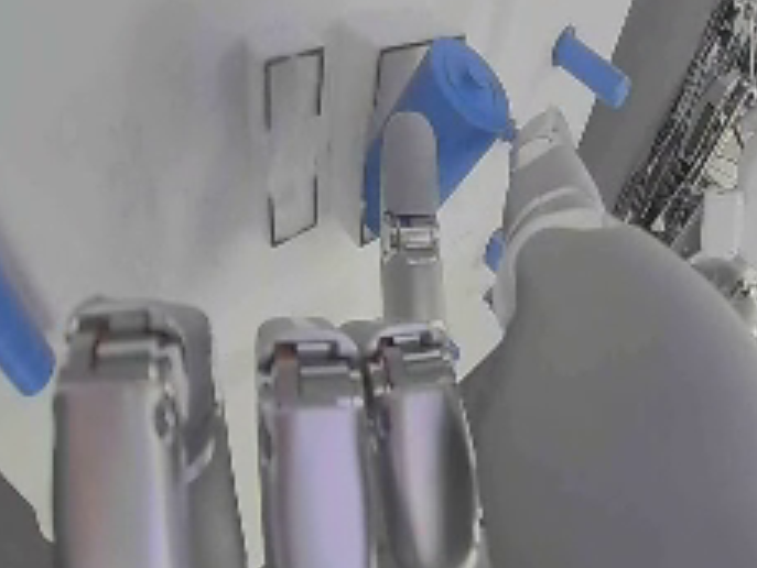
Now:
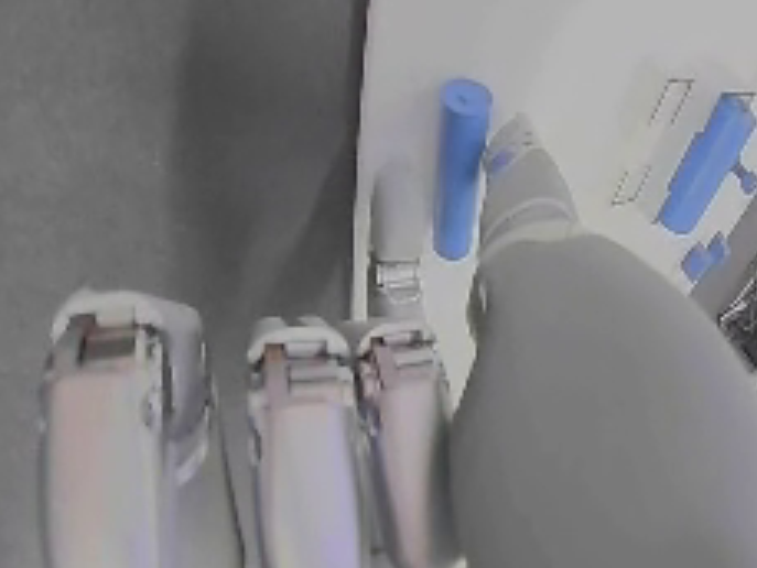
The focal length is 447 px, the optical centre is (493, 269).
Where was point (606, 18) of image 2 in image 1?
[138, 29]
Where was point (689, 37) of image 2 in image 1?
out of view
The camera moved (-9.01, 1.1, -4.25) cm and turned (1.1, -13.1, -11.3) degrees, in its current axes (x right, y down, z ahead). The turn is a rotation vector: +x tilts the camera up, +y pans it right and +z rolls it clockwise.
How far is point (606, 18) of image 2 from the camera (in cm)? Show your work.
In image 1: (138, 29)
Lens distortion: too large to triangulate
Depth by eye ≈ 13.8 cm
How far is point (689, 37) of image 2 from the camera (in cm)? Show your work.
In image 1: out of view, so can't triangulate
Depth by eye ≈ 16.8 cm
